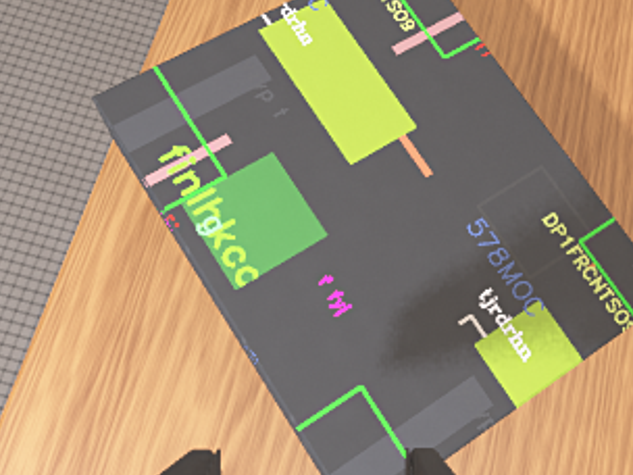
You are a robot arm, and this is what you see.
### Let me check the distance from the spot at (384,419) to the box at (380,221).
5.4 cm

### How far is the spot at (452,269) from the spot at (76,396)?
11.2 cm

### Give the 3D distance separating the spot at (103,355) and the spot at (350,340).
7.4 cm

### Please tell me the depth of the box at (380,221) as seen from the camera.
19.0 cm

### Farther one, the spot at (103,355) or the spot at (32,38)?
the spot at (32,38)

### Work out how far the spot at (452,269) is from the camera's viewpoint.
18.7 cm

### What's the distance from my viewpoint to the spot at (3,240)?
88.3 cm

### the camera and the spot at (350,340) less than 40 cm apart?
yes

